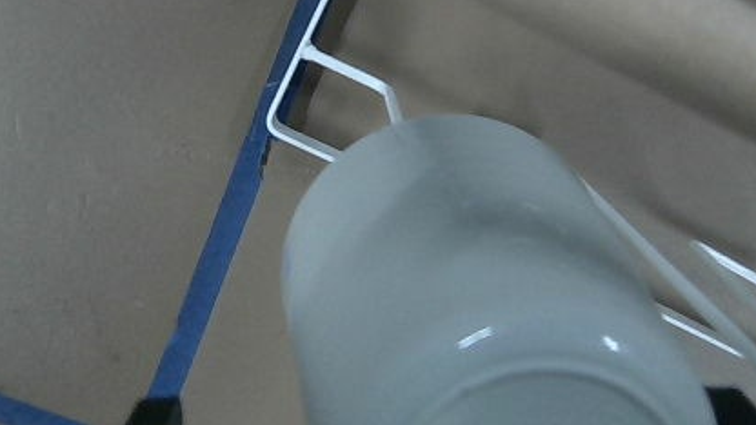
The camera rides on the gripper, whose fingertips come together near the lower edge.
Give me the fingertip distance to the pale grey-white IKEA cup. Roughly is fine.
2 inches
